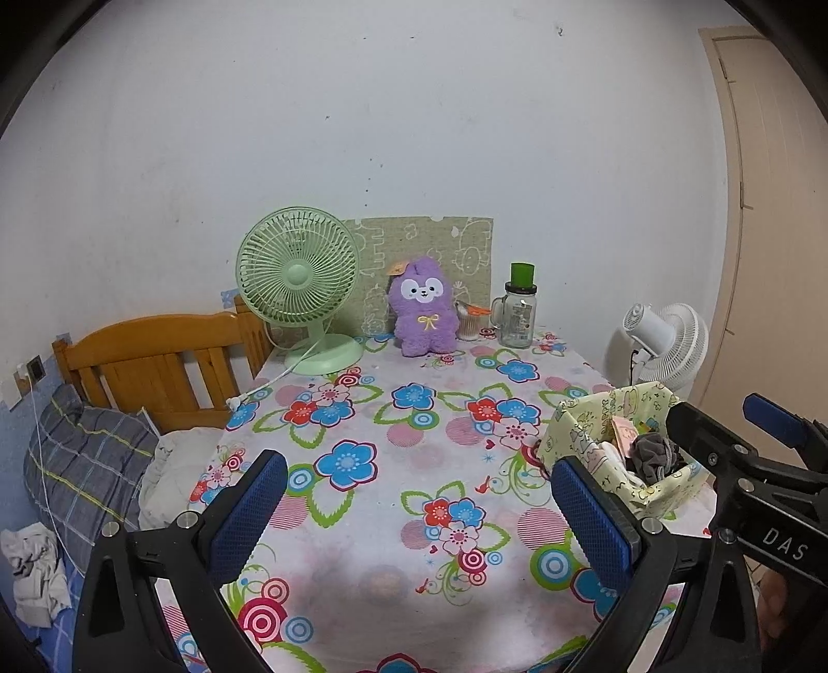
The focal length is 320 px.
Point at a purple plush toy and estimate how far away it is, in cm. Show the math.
Pixel: (425, 311)
Edge pixels: (394, 312), (454, 301)
Size in pixels = sqrt((454 - 394)^2 + (312 - 301)^2) = 61 px
Physical size: about 13.1 cm
Depth = focal length * physical size / size in pixels = 320 * 13.1 / 61 = 68.7 cm
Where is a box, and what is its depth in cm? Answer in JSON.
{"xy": [575, 430], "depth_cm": 29.5}
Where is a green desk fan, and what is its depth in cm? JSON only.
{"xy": [300, 280], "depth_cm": 47.9}
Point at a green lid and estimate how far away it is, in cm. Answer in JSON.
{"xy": [522, 275], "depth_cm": 62.9}
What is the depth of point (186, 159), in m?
0.502
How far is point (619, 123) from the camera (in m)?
0.581
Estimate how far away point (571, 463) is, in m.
0.099
